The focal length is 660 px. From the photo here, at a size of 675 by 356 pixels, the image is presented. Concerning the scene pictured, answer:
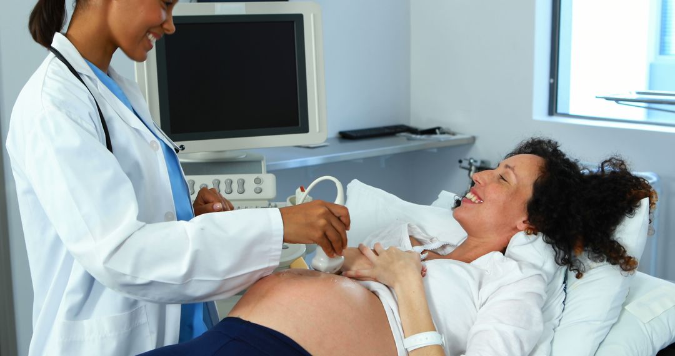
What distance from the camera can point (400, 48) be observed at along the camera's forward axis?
348 centimetres

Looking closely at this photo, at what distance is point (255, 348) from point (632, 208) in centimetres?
100

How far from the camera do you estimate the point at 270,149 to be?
303cm

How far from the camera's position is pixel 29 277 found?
2.53m

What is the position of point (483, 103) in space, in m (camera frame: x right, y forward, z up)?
(0.70, 3.17, 0.36)

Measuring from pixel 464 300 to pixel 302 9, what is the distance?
3.70ft

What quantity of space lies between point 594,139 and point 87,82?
216 centimetres

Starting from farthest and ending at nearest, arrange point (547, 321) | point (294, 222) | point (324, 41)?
point (324, 41) → point (547, 321) → point (294, 222)

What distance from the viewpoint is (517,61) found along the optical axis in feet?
9.81

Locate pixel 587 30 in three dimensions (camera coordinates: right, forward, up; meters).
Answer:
(1.11, 2.95, 0.65)

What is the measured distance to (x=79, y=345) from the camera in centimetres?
118

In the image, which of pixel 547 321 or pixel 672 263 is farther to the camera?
pixel 672 263

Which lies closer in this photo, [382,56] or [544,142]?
[544,142]

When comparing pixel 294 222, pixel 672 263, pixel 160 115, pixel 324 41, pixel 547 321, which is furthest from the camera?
pixel 324 41

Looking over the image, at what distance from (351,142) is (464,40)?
74 cm

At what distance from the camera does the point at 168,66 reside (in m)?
2.11

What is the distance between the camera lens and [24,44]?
241 cm

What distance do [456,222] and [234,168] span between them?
29.9 inches

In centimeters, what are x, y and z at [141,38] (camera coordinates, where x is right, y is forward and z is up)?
(-36, 123, 26)

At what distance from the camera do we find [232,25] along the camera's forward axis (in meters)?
2.15

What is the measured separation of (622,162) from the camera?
5.72ft

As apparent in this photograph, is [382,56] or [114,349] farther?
[382,56]

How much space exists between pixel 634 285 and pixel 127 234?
1.33m
